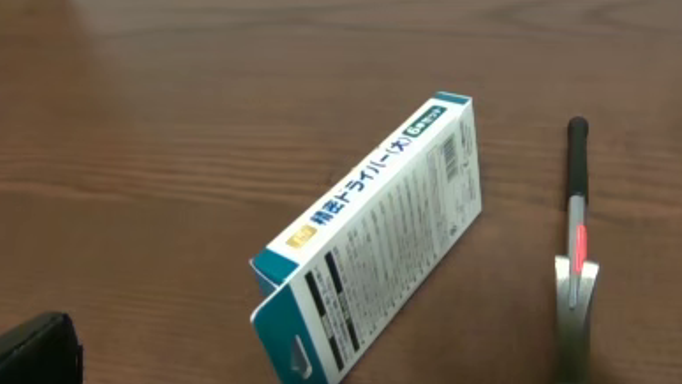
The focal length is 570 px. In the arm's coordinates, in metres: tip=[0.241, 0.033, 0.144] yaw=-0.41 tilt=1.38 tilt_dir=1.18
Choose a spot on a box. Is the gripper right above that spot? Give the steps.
Box: pixel (342, 266)
Going straight down, the gripper lands: below the picture
Gap right in the picture ≈ -0.032 m
Gap up in the picture ≈ 0.096 m
Picture right, in the arm's axes = (cos(yaw), sin(yaw)) = (cos(-0.41), sin(-0.41)) = (0.917, -0.399)
Picture up, in the arm's axes = (-sin(yaw), cos(yaw)) = (0.399, 0.917)
Move = gap right × picture right + gap up × picture up = -0.032 × (0.917, -0.399) + 0.096 × (0.399, 0.917) = (0.009, 0.101) m
Goal = tip + move = (0.241, 0.033) + (0.009, 0.101) = (0.250, 0.134) m
Length of the move = √(0.009² + 0.101²) = 0.101 m
Lined up (within 0.02 m)? 0.101 ≥ 0.02, so no
